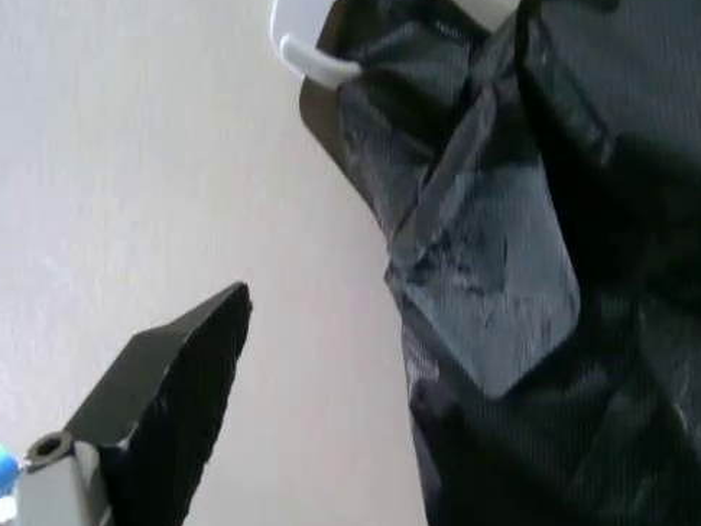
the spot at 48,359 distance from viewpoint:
45 cm
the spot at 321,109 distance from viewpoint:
16 cm
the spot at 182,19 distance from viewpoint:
22 cm
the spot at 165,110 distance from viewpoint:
25 cm
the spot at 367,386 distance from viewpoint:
26 cm
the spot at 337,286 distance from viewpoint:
24 cm
